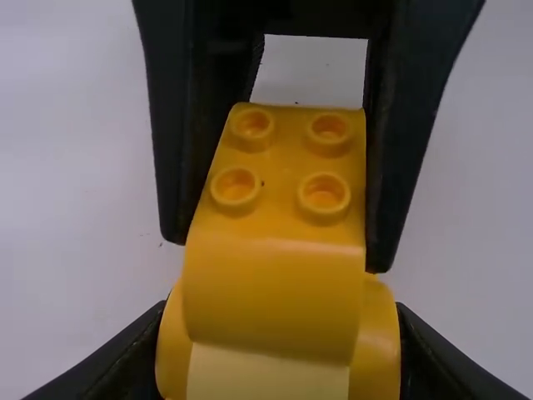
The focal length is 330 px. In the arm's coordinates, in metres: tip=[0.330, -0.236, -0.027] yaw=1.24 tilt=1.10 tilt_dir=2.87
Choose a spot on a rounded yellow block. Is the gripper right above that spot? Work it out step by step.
Rounded yellow block: pixel (275, 287)
Where the gripper would land: (275, 321)
Error right in the picture ≈ 0.005 m
Error up in the picture ≈ -0.007 m, ignoring height (the point only appears above the landing spot because of the viewpoint)
Picture right, in the arm's axes = (cos(yaw), sin(yaw)) = (cos(1.24), sin(1.24)) = (0.325, 0.946)
Picture up, in the arm's axes = (-sin(yaw), cos(yaw)) = (-0.946, 0.325)
Move = error right × picture right + error up × picture up = 0.005 × (0.325, 0.946) + (-0.007) × (-0.946, 0.325) = (0.008, 0.002) m
Goal = tip + move = (0.330, -0.236) + (0.008, 0.002) = (0.338, -0.234) m
Length of the move = √(0.008² + 0.002²) = 0.008 m
Lined up (within 0.02 m)? 0.008 < 0.02, so yes
